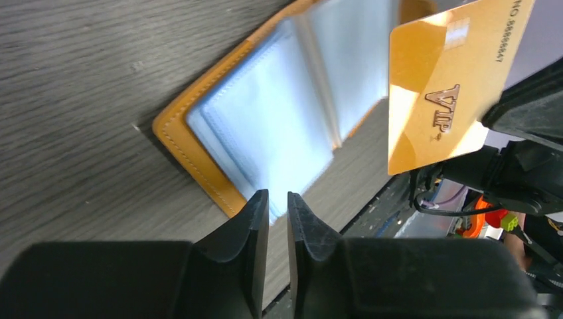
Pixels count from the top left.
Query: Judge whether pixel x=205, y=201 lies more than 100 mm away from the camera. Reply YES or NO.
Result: YES.
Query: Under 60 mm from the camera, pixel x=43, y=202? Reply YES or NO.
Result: NO.
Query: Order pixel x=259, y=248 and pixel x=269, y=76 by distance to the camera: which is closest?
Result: pixel x=259, y=248
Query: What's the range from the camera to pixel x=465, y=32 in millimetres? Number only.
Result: 107
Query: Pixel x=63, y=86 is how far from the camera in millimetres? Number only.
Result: 90
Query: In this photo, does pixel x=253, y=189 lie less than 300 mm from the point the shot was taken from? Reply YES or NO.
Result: YES.
